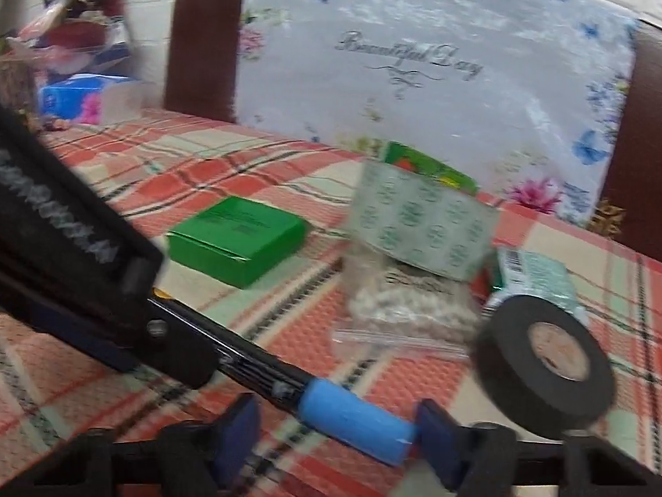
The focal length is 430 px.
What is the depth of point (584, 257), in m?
0.32
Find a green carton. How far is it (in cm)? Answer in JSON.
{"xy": [239, 238], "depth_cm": 22.1}
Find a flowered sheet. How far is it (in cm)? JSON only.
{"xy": [504, 74], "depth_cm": 36.3}
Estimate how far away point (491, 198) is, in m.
0.39
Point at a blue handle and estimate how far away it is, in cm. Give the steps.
Pixel: (330, 408)
Endpoints: (303, 395), (409, 448)
Apparent span = sqrt((409 - 303)**2 + (448 - 395)**2) = 119 px
True span ~ 4.0 cm
Distance = focal length * true span / apparent span = 430 * 4.0 / 119 = 14.5 cm
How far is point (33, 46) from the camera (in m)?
0.45
